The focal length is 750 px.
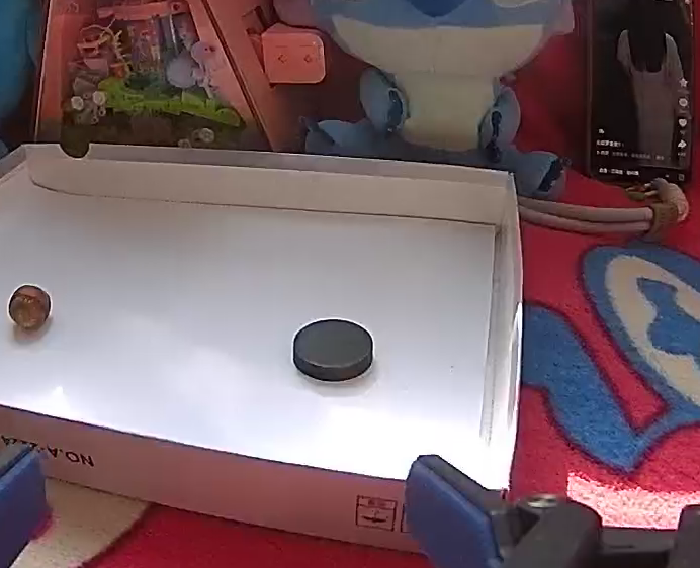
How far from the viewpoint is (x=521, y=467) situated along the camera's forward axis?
10.40 inches

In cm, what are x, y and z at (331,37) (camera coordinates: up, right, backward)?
(15.0, -0.9, -44.6)

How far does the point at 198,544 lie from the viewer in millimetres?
232

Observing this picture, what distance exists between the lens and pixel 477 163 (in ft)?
1.431

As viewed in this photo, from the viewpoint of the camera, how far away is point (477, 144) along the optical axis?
17.01 inches

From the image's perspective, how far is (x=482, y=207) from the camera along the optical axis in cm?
40.5

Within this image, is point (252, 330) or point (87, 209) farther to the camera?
point (87, 209)

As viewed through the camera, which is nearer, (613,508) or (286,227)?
(613,508)

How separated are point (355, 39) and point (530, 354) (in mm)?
213

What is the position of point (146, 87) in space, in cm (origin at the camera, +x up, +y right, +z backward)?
(12.7, -12.9, -46.1)

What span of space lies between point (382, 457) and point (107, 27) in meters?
0.338

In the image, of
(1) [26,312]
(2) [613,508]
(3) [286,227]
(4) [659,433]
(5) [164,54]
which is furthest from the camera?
(5) [164,54]

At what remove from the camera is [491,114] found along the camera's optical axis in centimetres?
42.7

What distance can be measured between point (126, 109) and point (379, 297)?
0.229 meters

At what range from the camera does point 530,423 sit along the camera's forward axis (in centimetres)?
28.3

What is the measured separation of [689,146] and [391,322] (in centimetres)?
26.9

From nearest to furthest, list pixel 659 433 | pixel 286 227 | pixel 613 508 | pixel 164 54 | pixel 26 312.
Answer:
1. pixel 613 508
2. pixel 659 433
3. pixel 26 312
4. pixel 286 227
5. pixel 164 54

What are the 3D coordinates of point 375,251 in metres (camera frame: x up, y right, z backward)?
(0.017, 0.013, -0.386)

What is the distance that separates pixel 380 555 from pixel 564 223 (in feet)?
0.793

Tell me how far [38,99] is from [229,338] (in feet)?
0.843

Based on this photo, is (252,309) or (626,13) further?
(626,13)

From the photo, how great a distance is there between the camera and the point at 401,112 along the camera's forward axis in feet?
1.402

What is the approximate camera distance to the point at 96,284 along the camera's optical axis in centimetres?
35.9
